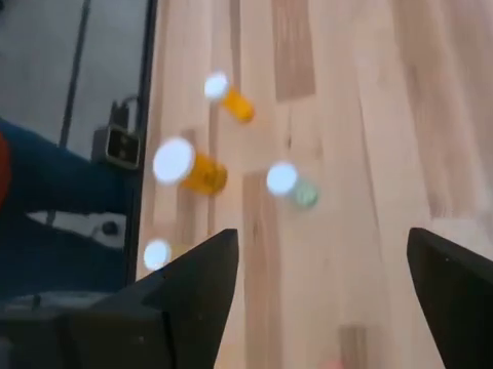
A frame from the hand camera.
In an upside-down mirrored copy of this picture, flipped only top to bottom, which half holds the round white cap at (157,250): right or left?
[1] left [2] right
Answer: [1]
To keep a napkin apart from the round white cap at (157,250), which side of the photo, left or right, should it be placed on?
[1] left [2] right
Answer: [2]
